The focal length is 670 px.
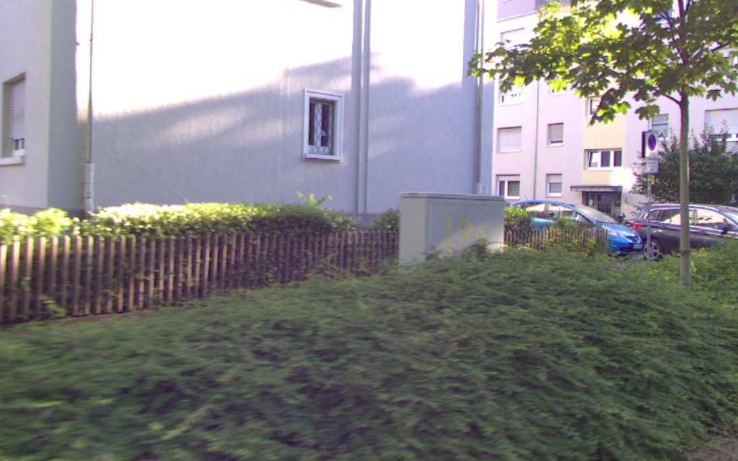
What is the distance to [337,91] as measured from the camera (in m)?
13.5

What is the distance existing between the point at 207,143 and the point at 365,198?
3.86 m

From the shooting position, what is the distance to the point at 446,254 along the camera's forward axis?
228 inches

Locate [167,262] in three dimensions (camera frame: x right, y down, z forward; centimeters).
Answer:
(-232, 35, 751)

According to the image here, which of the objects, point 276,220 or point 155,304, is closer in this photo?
point 155,304

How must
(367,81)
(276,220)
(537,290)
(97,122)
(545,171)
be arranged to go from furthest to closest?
(545,171) > (367,81) > (97,122) > (276,220) > (537,290)

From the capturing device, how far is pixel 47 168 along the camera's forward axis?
977cm

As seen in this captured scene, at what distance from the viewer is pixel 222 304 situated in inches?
307

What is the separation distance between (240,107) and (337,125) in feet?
7.89

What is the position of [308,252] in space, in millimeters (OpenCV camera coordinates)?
(-811, 268, 8810)

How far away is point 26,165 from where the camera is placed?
1064 cm

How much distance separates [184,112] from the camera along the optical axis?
11186mm

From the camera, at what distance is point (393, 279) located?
493 centimetres

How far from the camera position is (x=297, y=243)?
868 cm

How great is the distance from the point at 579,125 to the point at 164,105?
1172 inches

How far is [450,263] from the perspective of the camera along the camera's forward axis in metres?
5.16

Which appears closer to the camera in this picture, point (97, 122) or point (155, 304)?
point (155, 304)

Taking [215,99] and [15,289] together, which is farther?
[215,99]

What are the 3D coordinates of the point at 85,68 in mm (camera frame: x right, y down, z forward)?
(-4416, -2427, 10028)

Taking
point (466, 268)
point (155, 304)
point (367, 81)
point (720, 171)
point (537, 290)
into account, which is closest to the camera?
point (537, 290)

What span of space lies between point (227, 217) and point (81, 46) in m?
4.24

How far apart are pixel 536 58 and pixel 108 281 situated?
5624mm

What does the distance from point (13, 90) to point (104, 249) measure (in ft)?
23.1
